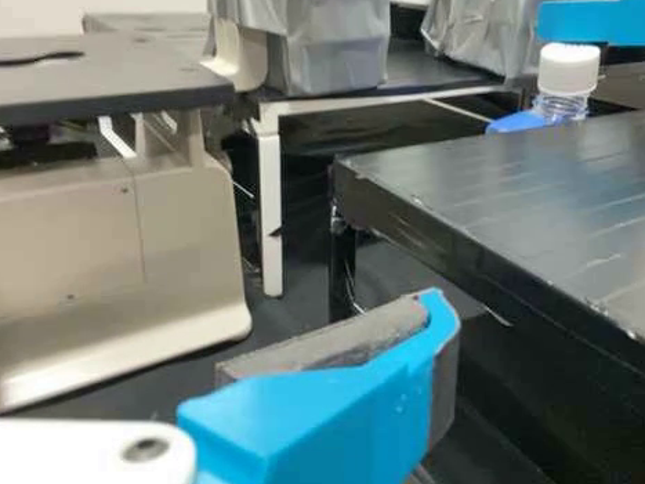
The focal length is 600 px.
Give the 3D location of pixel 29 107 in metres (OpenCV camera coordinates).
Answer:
(-0.136, -0.063, 0.294)

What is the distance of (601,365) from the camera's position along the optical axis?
18.7cm

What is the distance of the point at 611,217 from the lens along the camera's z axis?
25.1 centimetres

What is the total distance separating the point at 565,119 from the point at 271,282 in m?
0.25

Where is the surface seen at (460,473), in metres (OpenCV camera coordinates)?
(0.072, 0.120, 0.313)

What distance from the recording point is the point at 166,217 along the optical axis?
384 mm

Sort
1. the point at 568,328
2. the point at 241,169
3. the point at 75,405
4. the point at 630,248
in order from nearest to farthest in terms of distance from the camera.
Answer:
the point at 568,328 < the point at 630,248 < the point at 75,405 < the point at 241,169

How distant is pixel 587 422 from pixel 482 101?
399mm

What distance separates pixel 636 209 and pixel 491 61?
29.2cm

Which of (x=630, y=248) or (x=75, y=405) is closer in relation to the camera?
(x=630, y=248)

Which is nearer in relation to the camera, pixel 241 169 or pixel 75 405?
pixel 75 405

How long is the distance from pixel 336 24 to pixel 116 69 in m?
0.14

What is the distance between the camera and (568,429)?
33.4 centimetres

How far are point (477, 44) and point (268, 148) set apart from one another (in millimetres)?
229

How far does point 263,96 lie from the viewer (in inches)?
16.13

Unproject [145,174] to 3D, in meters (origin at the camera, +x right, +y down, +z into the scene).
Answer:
(-0.105, -0.040, 0.369)

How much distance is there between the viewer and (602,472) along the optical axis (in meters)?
0.31

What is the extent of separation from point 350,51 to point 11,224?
0.773ft

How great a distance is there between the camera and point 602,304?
18.8 centimetres

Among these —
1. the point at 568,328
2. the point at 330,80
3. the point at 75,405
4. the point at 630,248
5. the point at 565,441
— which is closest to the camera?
the point at 568,328

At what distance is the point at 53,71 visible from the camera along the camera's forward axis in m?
0.35

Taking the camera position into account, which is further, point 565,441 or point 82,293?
point 82,293

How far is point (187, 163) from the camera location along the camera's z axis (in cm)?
38.3
